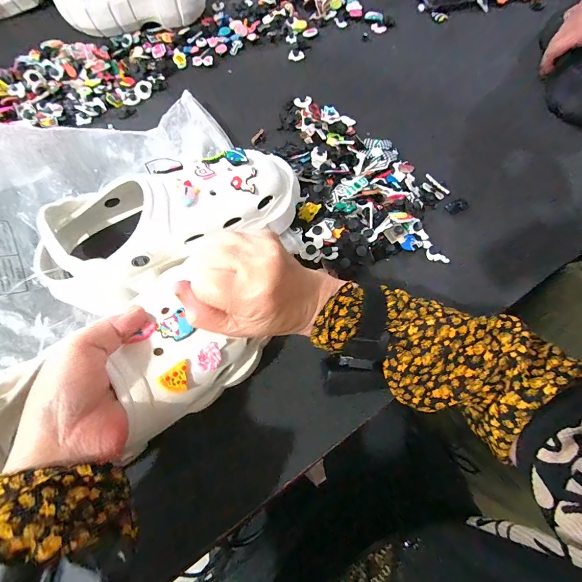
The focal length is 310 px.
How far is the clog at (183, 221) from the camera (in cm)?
32.1
